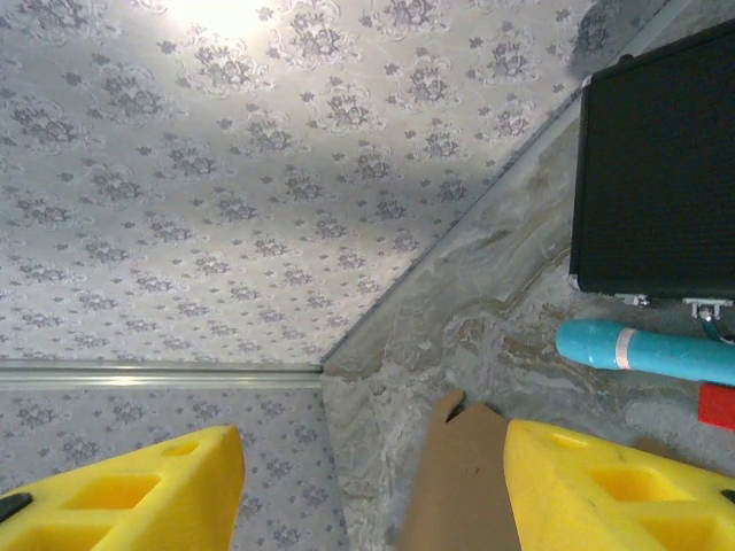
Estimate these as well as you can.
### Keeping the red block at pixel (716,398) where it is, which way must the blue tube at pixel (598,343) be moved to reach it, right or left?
right

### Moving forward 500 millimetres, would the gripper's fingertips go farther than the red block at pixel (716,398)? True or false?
true

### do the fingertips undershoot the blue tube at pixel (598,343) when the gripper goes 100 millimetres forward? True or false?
true

